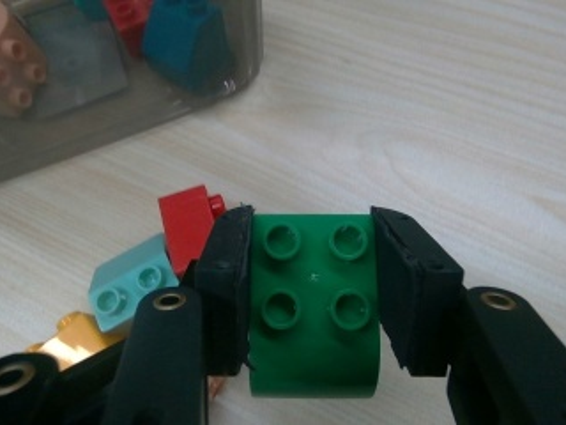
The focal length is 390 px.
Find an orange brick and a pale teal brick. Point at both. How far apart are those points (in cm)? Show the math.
Orange brick: at (75, 342), depth ≈ 13.2 cm
Pale teal brick: at (128, 285), depth ≈ 13.9 cm
Offset across the image ≈ 2.4 cm
Depth offset = 13.9 - 13.2 = 0.7 cm
Total distance = √(offset across the image² + depth offset²) = √(2.4² + 0.7²) = 2.5 cm
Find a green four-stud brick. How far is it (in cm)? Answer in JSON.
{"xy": [312, 307], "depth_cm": 9.0}
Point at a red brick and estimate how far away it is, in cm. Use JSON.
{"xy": [190, 220], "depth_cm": 14.5}
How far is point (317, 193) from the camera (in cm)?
18.0
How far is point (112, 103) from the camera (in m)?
0.206
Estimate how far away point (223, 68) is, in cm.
18.5
